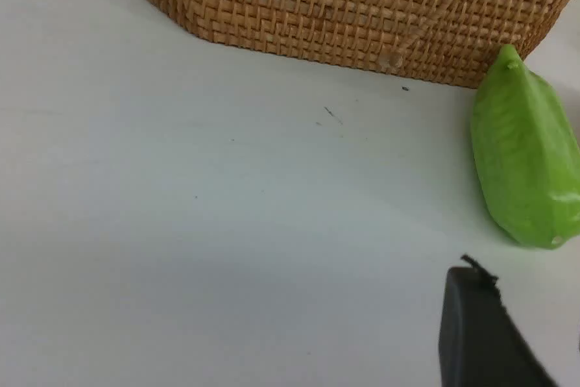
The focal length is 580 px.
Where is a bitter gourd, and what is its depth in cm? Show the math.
Position in the image: (528, 159)
Edge pixels: (475, 167), (572, 130)
Apparent span = sqrt((572 - 475)^2 + (167 - 130)^2) = 104 px
Physical span ≈ 4.9 cm
Distance = focal length * physical span / apparent span = 580 * 4.9 / 104 = 27.3 cm
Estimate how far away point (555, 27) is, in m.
0.50
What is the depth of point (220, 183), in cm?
25.6
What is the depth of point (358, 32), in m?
0.32
